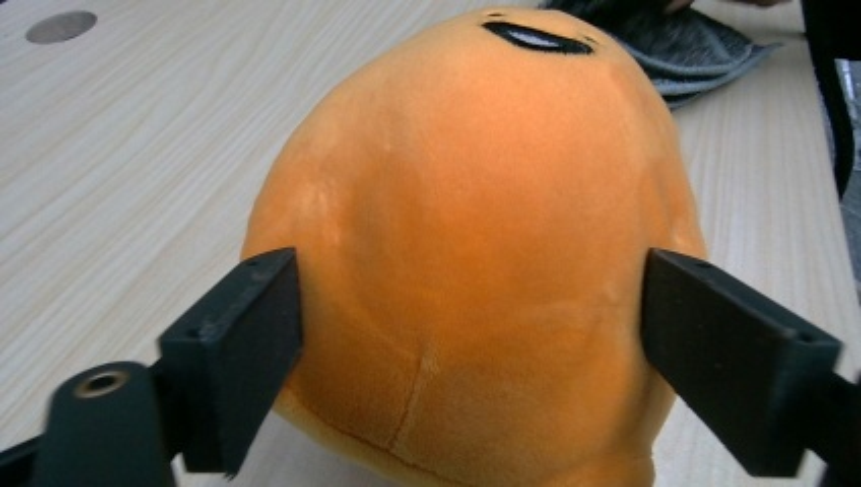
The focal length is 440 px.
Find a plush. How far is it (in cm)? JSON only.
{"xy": [476, 191], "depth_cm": 8.2}
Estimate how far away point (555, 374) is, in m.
0.085
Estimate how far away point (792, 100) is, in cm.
25.2
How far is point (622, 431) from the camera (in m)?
0.091
